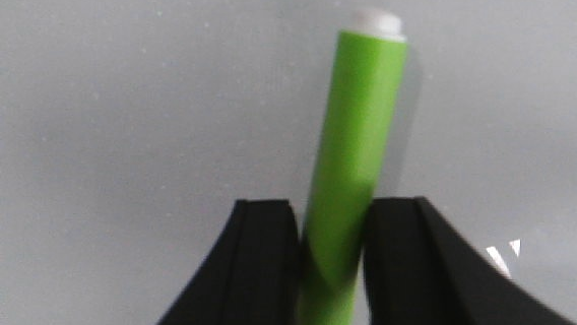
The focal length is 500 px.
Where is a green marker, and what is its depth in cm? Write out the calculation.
Position in the image: (371, 50)
Opposite edges: (313, 177), (373, 188)
Apparent size = √((373 − 313)² + (188 − 177)²) = 61 px
Actual size ≈ 1.3 cm
Distance = focal length × actual size ÷ apparent size = 500 × 1.3 ÷ 61 = 10.7 cm
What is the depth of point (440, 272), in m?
0.09
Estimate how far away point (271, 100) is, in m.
0.12
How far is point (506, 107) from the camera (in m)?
0.11
